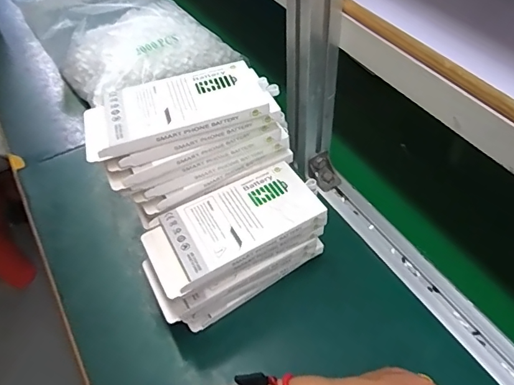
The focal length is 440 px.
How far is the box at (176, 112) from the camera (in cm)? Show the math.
Opposite edges: (84, 133), (258, 80)
Physical size ≈ 16.2 cm
Size in the image = √((258 - 84)² + (133 - 80)²) = 182 px
Depth = focal length × physical size / size in the image = 440 × 16.2 / 182 = 39.2 cm
